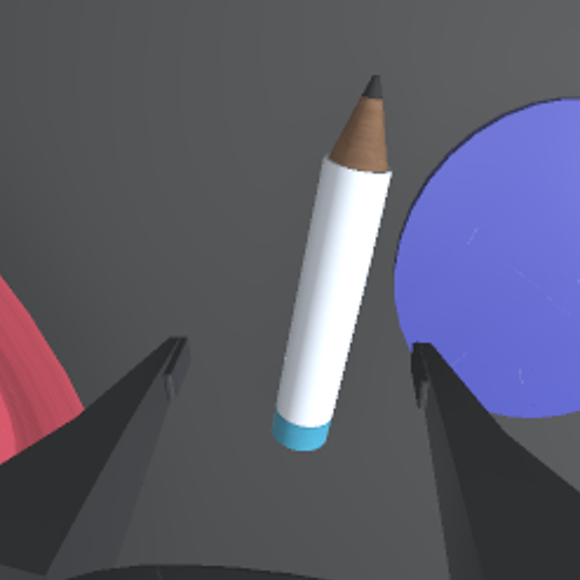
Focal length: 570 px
Taking point (315, 17) as the closer one, how much farther is point (456, 292), in centimeters?
2.1 cm.
distance camera point (416, 308)
A. 14.1 cm
B. 21.7 cm
A
What's the spatial distance between the marker located at (334, 275) and point (315, 17)?
A. 5.8 cm
B. 8.3 cm
A
Compute the depth of point (400, 452) in camera coordinates.
A. 16.7 cm
B. 28.5 cm
A
So how far is point (414, 200) from the coaster located at (557, 254)?
A. 1.0 cm
B. 3.9 cm
C. 0.5 cm
D. 2.0 cm
B
